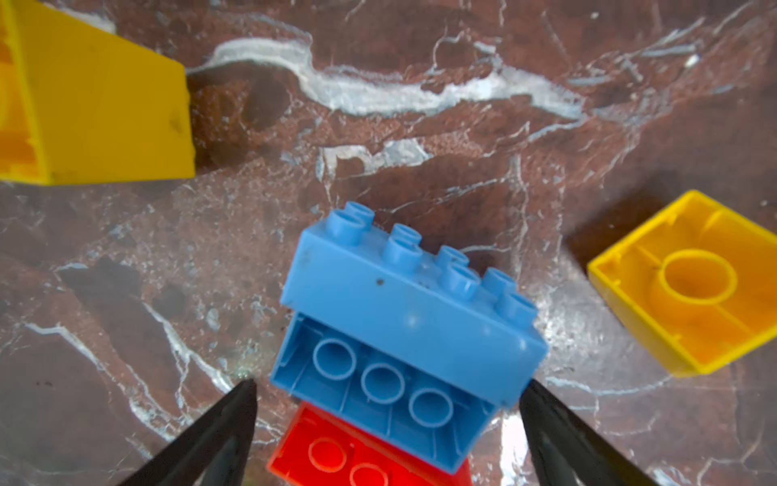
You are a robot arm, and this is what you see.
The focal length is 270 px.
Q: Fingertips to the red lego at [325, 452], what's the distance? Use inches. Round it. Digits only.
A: 1
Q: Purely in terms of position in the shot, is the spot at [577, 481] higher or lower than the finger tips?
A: lower
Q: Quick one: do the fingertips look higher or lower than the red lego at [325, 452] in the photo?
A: higher
